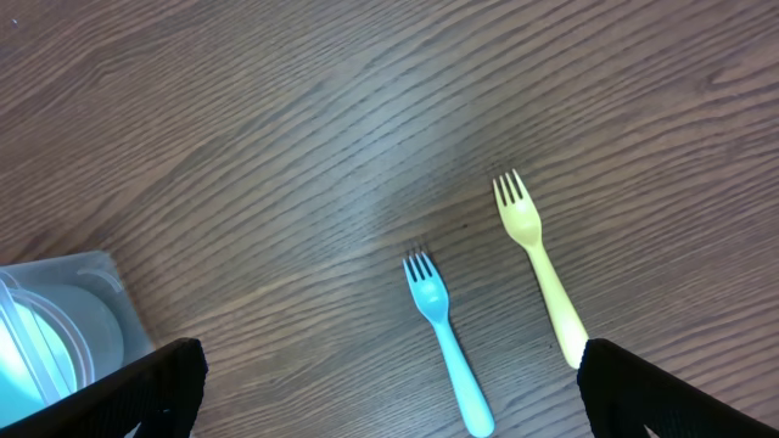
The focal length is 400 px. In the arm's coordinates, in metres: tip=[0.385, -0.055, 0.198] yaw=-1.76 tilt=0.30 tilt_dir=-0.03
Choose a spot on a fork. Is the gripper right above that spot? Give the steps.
Fork: at (426, 284)
Spot straight below the gripper: (401, 228)
Error right in the image ≈ 0.020 m
Error up in the image ≈ -0.040 m
Image right, in the arm's axes = (cos(yaw), sin(yaw)) = (cos(-1.76), sin(-1.76)) = (-0.188, -0.982)
Image up, in the arm's axes = (-sin(yaw), cos(yaw)) = (0.982, -0.188)
Move = error right × image right + error up × image up = 0.020 × (-0.188, -0.982) + (-0.040) × (0.982, -0.188) = (-0.043, -0.012) m
New position = tip + move = (0.385, -0.055) + (-0.043, -0.012) = (0.342, -0.067) m
Length of the move = √((-0.043)² + (-0.012)²) = 0.045 m
Lined up (within 0.02 m)? 0.045 ≥ 0.02, so no
